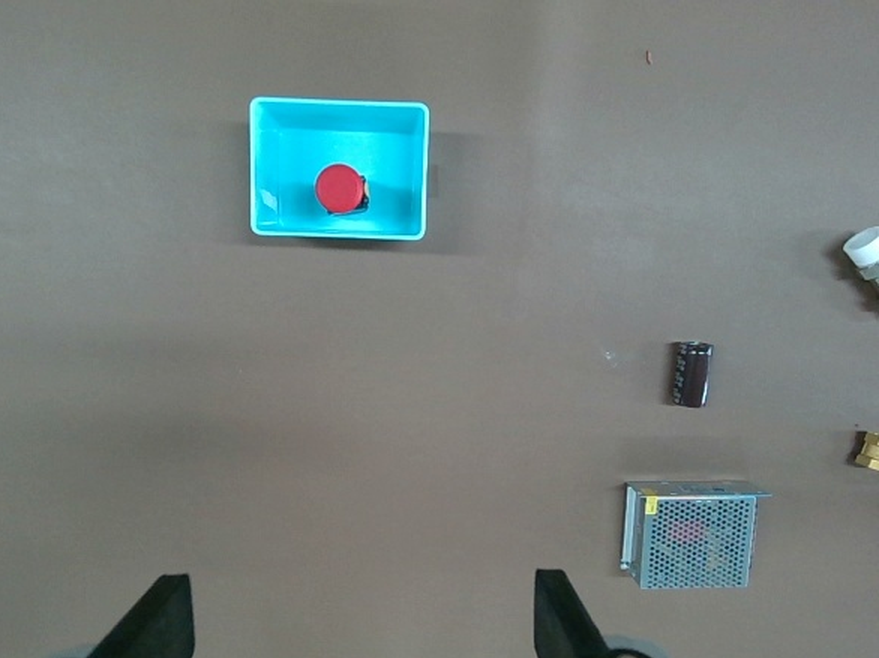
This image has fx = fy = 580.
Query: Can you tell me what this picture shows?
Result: It shows a plain grey-brown surface seen from above, with a bright blue tray holding a red-topped object, a perforated metal box, a dark cylinder, white and brass-coloured pieces at the right edge, and two black gripper fingers at the bottom.
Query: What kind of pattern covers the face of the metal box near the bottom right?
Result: It is covered in a regular grid of small holes, like a perforated vent.
Query: What lateral and vertical jog brings the TCP onto the line toward the bin at 266,165?
Result: Left: 10.8 centimetres and up: 20.4 centimetres
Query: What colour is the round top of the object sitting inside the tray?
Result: The round top is red.
